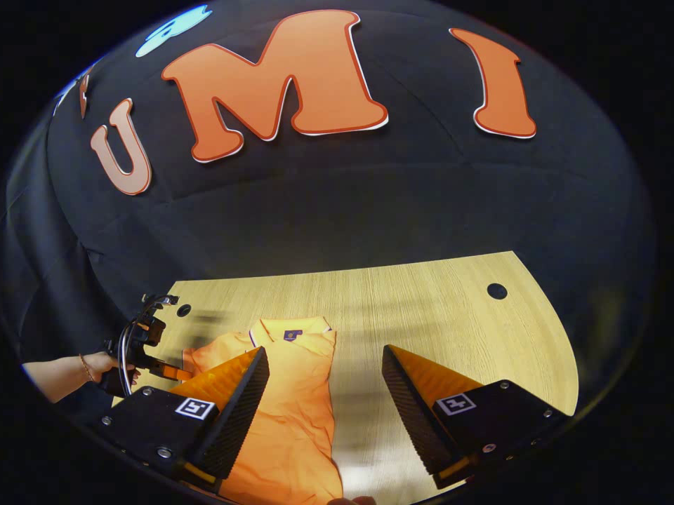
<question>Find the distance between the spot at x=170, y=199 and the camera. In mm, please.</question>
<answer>432 millimetres</answer>
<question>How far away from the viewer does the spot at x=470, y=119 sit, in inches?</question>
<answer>10.2 inches</answer>
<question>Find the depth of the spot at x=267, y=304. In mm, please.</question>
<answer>525 millimetres</answer>
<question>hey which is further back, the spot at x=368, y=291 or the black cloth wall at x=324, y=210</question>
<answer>the spot at x=368, y=291</answer>
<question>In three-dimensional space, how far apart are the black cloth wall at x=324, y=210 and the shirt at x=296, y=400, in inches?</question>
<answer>16.1 inches</answer>
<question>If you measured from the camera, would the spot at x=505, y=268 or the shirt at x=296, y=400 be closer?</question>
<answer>the shirt at x=296, y=400</answer>
